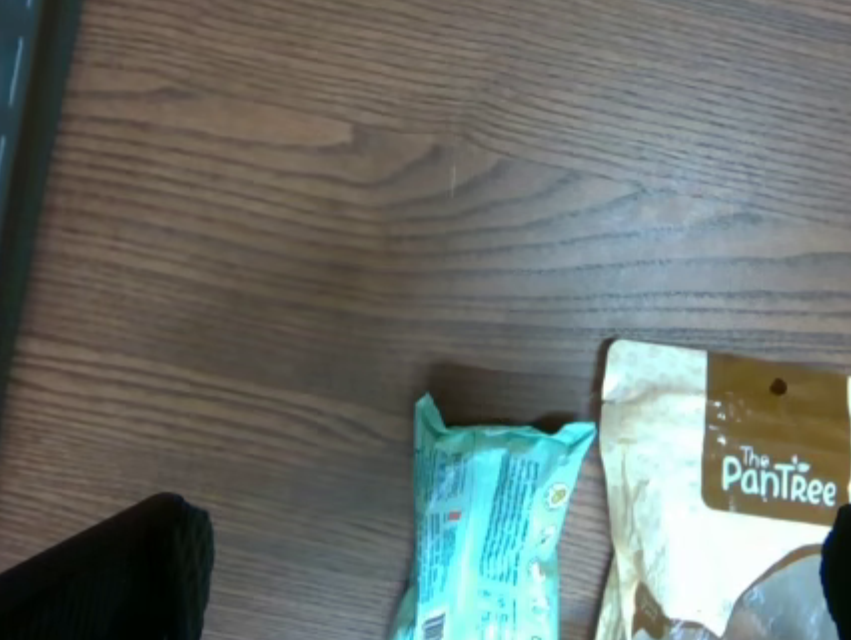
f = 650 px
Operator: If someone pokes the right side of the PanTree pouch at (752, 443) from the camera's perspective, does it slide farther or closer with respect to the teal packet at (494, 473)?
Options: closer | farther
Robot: closer
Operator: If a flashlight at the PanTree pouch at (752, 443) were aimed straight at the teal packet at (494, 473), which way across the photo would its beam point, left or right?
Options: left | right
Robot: left
